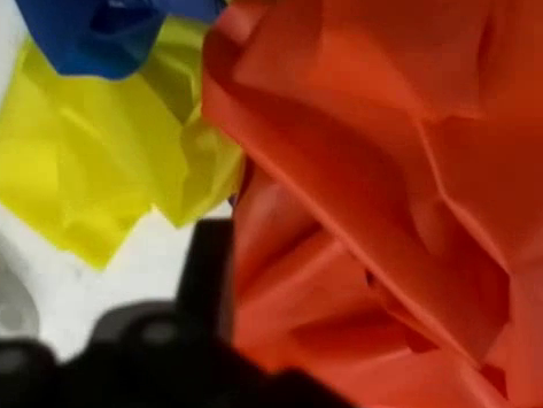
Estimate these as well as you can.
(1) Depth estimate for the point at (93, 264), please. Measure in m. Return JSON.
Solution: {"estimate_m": 0.385}
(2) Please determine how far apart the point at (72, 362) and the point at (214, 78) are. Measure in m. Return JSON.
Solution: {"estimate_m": 0.157}
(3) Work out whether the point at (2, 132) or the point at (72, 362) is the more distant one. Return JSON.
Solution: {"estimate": "point at (2, 132)"}
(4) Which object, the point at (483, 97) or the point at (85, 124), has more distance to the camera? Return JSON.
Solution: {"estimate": "point at (85, 124)"}
